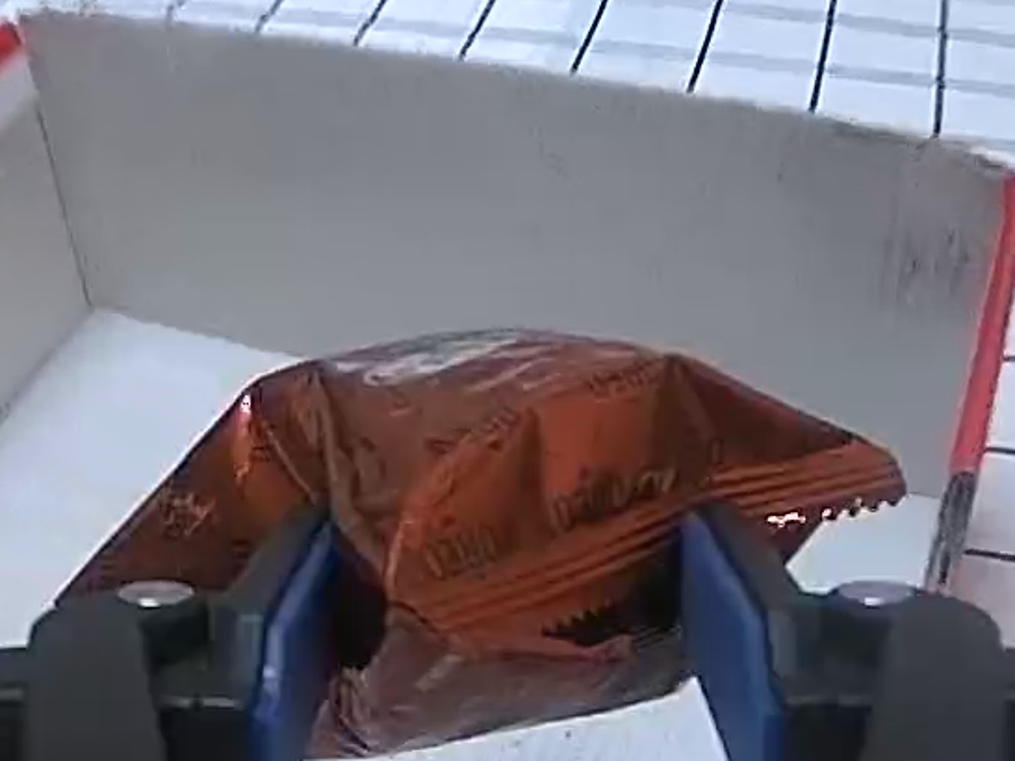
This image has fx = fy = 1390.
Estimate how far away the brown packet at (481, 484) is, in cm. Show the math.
Real size ≈ 3.9 cm
Opposite edges: (454, 338), (525, 723)
Size in the image = sqrt((525 - 454)^2 + (723 - 338)^2) = 391 px
Depth = focal length * real size / size in the image = 1390 * 3.9 / 391 = 13.9 cm
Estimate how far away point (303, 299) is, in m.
0.393
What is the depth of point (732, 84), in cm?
51.9
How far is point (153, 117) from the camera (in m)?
0.377
